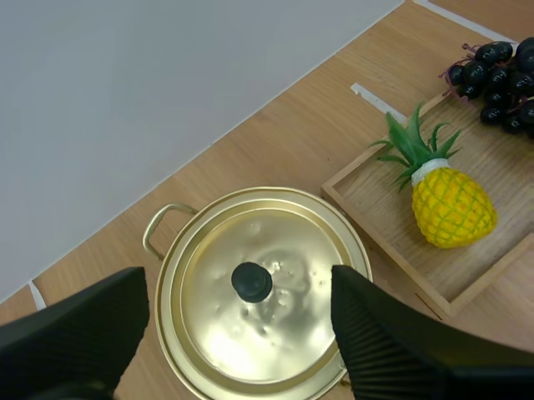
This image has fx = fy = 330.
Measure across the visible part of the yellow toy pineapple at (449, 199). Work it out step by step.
Physical span ≈ 11.9 cm
Edge pixels: (407, 125), (474, 241)
Span in the image = sqrt((474 - 407)^2 + (241 - 125)^2) = 134 px
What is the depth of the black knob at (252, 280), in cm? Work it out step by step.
Physical span ≈ 2.5 cm
Edge pixels: (239, 295), (264, 269)
Span in the image = sqrt((264 - 239)^2 + (295 - 269)^2) = 36 px
Distance = focal length * physical span / span in the image = 330 * 2.5 / 36 = 22.9 cm
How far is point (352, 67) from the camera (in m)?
0.42
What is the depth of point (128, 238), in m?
0.38
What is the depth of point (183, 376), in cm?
23.2
